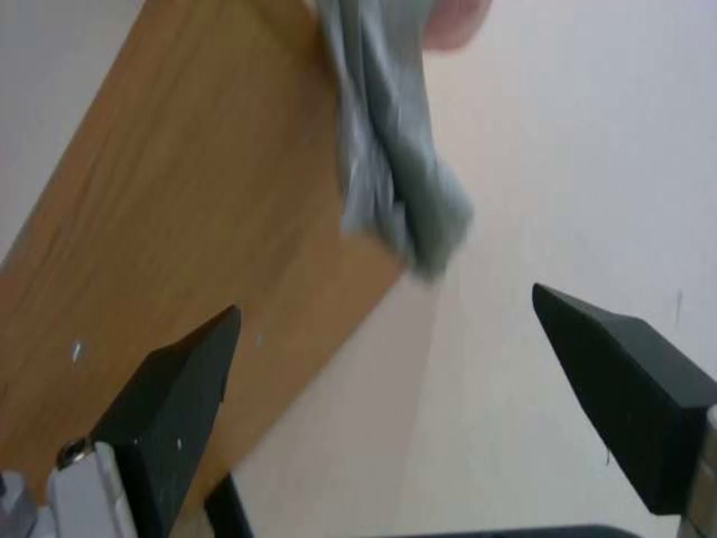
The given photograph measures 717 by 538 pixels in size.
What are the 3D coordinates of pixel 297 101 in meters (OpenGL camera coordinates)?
(-0.028, 0.057, -0.164)

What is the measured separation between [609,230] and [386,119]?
28.0 cm

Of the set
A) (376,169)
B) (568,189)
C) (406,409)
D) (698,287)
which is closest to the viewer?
(376,169)

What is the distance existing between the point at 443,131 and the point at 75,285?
0.35 meters

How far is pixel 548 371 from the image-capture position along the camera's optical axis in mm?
330

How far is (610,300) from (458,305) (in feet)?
0.43

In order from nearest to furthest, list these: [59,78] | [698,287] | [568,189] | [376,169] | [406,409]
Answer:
[376,169] → [698,287] → [568,189] → [406,409] → [59,78]

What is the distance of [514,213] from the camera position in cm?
35.5

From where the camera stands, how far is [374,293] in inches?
15.23

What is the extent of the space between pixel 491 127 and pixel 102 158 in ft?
1.13

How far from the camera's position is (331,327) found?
0.38m

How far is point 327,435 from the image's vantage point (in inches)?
17.40

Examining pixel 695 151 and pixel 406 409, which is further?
pixel 406 409

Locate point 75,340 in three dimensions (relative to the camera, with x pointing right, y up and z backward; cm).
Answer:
(-13.0, -2.4, -16.5)

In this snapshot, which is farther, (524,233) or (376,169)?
(524,233)

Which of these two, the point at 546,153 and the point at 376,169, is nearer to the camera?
the point at 376,169

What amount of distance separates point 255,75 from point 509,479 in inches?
13.24

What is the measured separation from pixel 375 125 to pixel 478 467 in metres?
0.31

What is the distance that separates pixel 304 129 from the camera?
176mm

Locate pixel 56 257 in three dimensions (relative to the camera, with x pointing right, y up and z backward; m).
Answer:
(-0.117, 0.004, -0.138)

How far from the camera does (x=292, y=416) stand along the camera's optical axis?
0.47 metres

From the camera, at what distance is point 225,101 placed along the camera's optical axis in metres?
0.14

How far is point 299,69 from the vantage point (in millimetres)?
155
